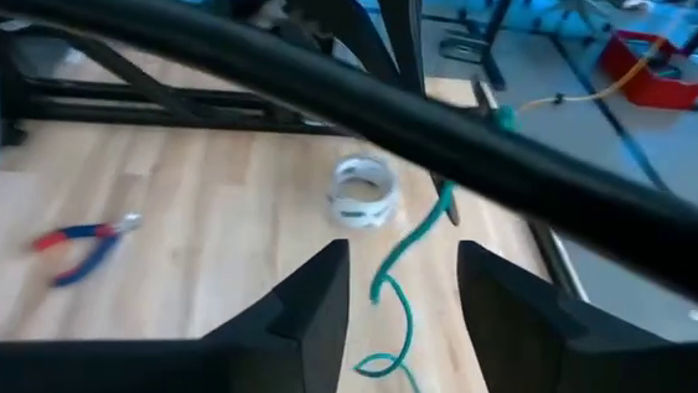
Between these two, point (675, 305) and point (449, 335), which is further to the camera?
point (675, 305)

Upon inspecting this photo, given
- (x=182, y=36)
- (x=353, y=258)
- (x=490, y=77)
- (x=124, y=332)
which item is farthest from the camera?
(x=490, y=77)

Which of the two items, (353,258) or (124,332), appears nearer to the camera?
(124,332)

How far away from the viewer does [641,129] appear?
2.222 meters

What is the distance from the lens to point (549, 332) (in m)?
0.060

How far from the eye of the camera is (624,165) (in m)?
2.001

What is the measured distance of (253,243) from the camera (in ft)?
1.667

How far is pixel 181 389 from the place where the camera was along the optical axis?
0.037 metres

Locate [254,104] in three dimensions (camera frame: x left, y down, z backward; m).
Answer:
(0.150, -0.147, -0.645)

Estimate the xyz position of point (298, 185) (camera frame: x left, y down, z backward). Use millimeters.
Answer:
(72, -16, -575)

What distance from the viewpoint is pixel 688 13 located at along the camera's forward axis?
10.116 feet

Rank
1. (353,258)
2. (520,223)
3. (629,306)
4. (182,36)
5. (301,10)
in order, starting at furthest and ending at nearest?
(629,306) → (520,223) → (353,258) → (301,10) → (182,36)

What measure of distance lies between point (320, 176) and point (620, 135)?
2.243 m

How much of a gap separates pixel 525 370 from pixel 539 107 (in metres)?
2.460

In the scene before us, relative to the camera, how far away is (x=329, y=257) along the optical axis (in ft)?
0.304

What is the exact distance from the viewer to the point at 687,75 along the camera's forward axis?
7.597 ft

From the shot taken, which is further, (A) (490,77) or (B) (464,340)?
(A) (490,77)

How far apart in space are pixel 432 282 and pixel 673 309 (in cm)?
158.5

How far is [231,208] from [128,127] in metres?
0.221

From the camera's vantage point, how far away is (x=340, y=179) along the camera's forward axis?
0.563m

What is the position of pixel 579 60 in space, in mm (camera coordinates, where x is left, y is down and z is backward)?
(-1584, -937, -2634)

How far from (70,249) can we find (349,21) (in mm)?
455

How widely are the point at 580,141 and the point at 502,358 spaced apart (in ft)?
7.717
